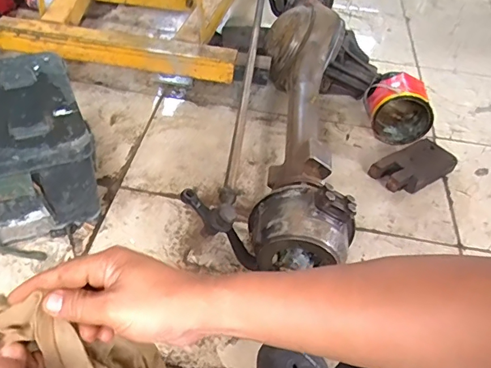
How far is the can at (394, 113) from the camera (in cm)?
120.5
